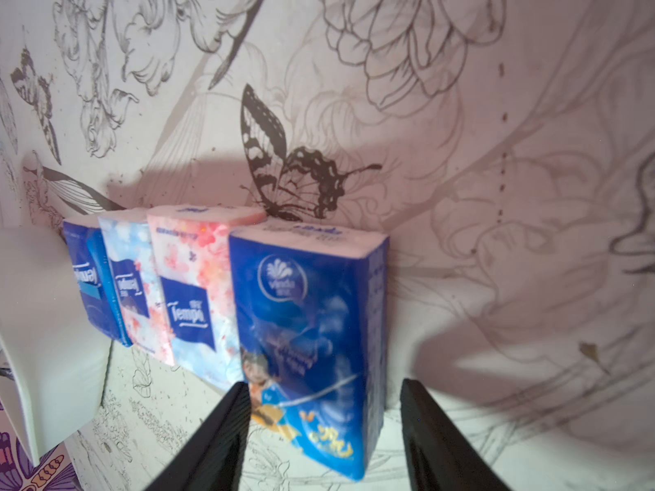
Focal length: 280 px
range to point (385, 461): 4.7 in
range to point (553, 162): 2.7 in
range to point (12, 448): 22.6 in
range to point (429, 413): 3.1 in
